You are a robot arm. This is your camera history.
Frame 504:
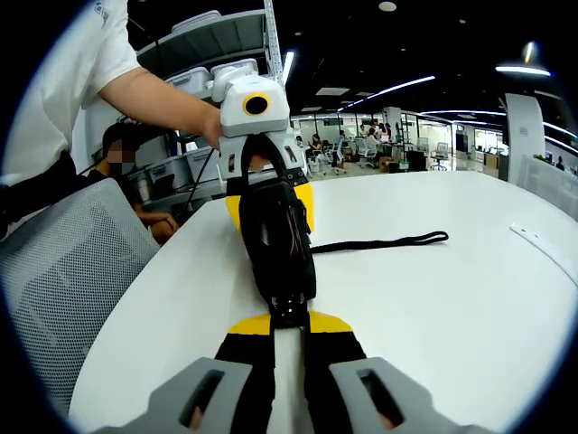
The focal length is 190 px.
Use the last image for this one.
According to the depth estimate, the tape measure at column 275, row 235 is 128 mm from the camera.
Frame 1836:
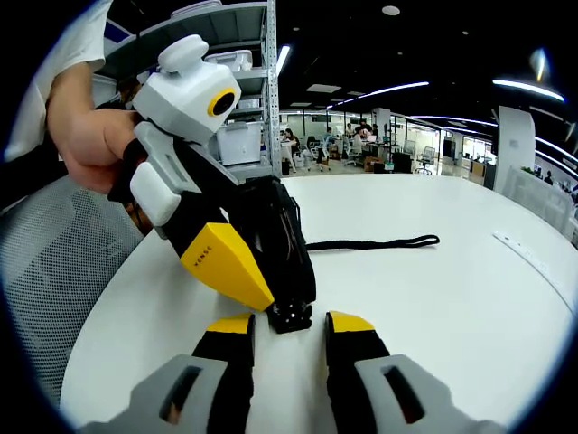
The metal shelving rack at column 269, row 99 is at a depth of 804 mm.
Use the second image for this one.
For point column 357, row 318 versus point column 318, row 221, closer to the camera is point column 357, row 318.
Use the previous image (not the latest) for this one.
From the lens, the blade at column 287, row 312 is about 114 mm away.
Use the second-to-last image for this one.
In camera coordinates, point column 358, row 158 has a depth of 4967 mm.
